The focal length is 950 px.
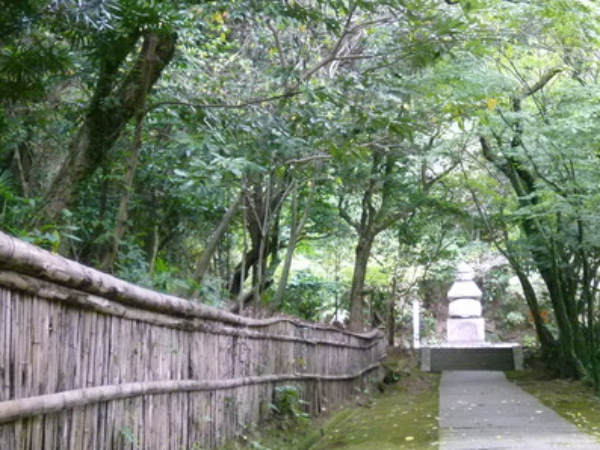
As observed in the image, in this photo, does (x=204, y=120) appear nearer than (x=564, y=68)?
Yes

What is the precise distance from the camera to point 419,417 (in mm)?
12345

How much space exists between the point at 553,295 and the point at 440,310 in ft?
41.4

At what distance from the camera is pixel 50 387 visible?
4796mm

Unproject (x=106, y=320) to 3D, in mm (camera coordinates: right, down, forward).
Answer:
(-1139, 567, 5655)

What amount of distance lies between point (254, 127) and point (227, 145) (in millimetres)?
434

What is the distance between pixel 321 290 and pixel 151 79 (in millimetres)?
15349

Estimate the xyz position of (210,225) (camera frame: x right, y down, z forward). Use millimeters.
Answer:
(-1453, 14, 15599)

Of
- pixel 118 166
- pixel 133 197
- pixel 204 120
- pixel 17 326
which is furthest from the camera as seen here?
pixel 133 197

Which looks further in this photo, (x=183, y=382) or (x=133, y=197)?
(x=133, y=197)

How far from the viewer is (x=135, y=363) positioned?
20.1 feet

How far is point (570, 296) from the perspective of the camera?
17768 millimetres

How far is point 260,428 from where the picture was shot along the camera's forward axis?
976cm

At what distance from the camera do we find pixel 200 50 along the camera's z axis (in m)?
10.2

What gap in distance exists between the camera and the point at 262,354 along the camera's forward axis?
9.96m

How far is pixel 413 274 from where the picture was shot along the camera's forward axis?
85.8 feet

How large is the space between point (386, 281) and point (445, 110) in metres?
16.1

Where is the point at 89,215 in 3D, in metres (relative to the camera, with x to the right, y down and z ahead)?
(-2.72, -0.13, 12.46)

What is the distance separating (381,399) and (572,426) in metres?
6.45

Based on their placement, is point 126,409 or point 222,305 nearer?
point 126,409

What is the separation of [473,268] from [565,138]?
1432cm

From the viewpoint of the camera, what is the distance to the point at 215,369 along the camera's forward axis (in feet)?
26.5

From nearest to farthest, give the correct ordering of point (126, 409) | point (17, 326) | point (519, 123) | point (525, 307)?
point (17, 326) < point (126, 409) < point (519, 123) < point (525, 307)
